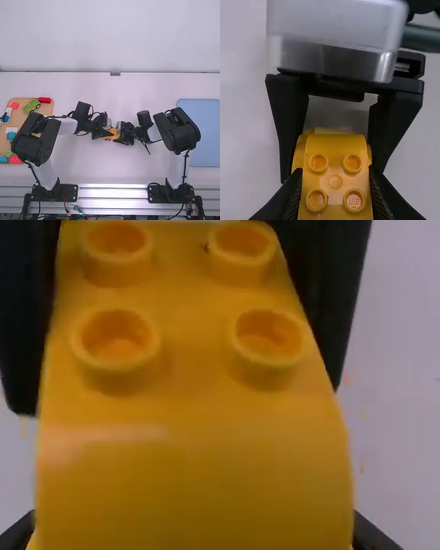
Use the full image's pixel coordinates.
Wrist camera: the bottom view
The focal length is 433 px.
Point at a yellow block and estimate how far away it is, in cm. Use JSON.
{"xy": [196, 513], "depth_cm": 4.2}
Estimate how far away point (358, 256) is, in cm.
5.3
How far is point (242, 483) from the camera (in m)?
0.043
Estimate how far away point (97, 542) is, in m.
0.042
